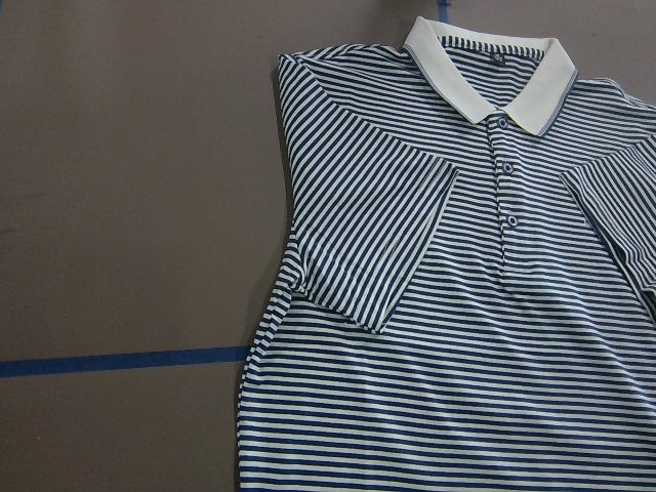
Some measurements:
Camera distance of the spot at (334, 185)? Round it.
38 cm

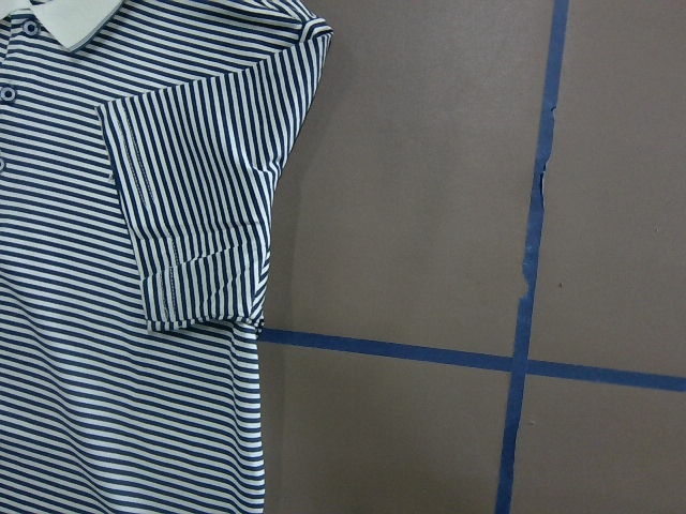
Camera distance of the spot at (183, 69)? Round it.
35 cm

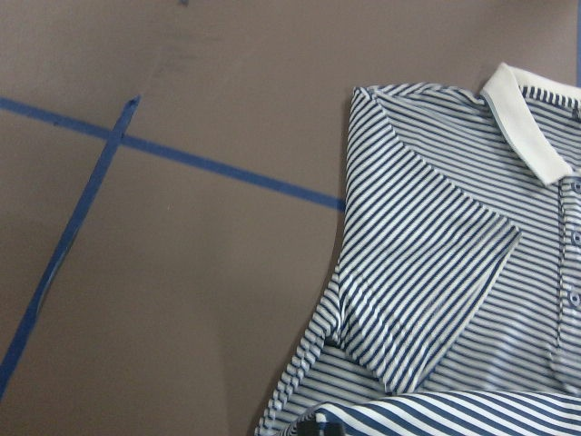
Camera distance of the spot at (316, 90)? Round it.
38 cm

